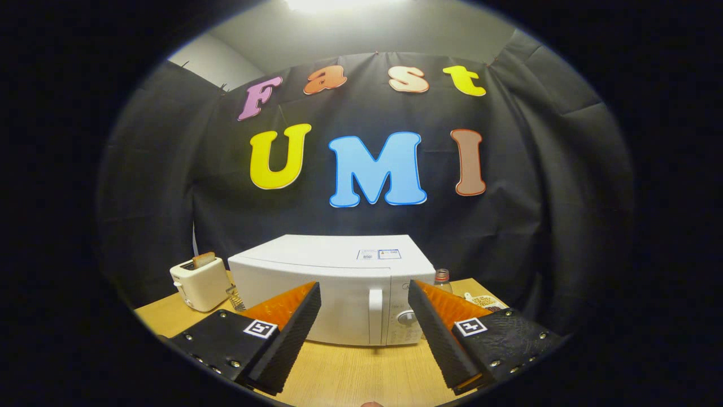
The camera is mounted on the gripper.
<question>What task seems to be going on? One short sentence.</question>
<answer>The gripper seems to be approaching the microwave, perhaps to open its door.</answer>
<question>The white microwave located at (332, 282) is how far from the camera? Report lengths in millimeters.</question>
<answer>257</answer>
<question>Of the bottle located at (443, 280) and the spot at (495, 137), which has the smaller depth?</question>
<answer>bottle located at (443, 280)</answer>
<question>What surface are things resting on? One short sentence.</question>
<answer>They are on a light wooden tabletop.</answer>
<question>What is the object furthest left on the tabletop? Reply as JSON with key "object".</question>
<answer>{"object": "cream toaster"}</answer>
